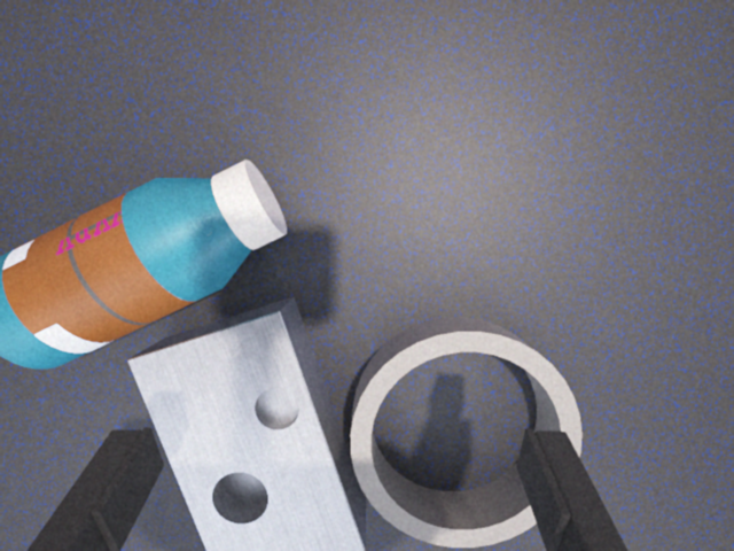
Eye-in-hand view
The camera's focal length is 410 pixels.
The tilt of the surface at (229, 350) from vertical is 90 deg.
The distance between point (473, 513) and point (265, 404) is 10.2 cm.
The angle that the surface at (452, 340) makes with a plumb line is 89 deg.
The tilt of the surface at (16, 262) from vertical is 50 deg.
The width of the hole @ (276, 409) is 1.7 cm.
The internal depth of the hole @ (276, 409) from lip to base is 0.4 cm.
